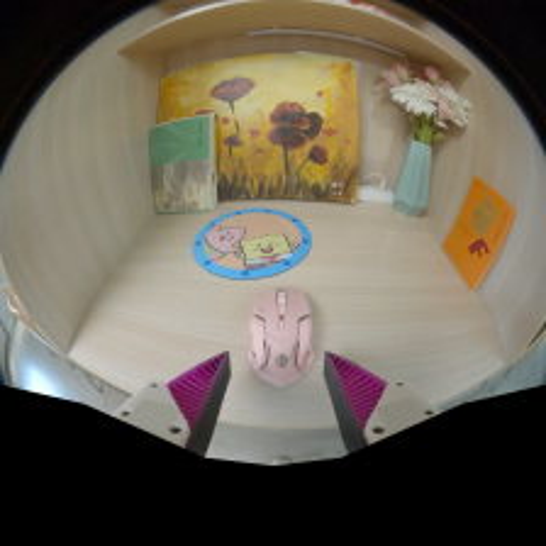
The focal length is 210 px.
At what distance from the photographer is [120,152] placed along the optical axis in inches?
11.81

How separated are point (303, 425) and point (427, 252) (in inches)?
15.47

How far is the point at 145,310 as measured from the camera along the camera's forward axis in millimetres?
267

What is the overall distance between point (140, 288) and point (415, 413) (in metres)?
0.370

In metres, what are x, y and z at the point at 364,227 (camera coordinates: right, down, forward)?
(0.189, -0.092, 0.409)

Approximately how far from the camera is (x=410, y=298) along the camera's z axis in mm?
271

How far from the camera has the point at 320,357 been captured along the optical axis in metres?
0.219

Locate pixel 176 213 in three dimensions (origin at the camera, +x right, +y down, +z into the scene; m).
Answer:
(-0.242, -0.147, 0.481)

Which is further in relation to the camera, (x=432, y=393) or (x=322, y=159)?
(x=322, y=159)

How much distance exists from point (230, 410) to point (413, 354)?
0.724 feet

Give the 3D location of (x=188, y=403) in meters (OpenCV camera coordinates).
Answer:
(-0.041, 0.064, 0.083)

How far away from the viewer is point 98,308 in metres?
0.266

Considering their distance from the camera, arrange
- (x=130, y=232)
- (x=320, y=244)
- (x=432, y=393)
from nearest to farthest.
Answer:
(x=432, y=393)
(x=320, y=244)
(x=130, y=232)

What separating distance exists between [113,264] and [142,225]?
0.136 m

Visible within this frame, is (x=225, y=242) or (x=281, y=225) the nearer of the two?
(x=225, y=242)

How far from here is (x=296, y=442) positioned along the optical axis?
150 millimetres

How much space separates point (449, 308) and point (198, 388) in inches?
14.11

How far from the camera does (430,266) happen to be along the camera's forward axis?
1.052 ft

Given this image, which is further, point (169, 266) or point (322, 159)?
point (322, 159)

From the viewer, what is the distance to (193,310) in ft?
0.883

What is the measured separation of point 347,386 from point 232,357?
15.1 cm

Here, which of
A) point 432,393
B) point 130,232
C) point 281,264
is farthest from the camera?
point 130,232

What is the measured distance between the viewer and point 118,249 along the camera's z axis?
35.9cm
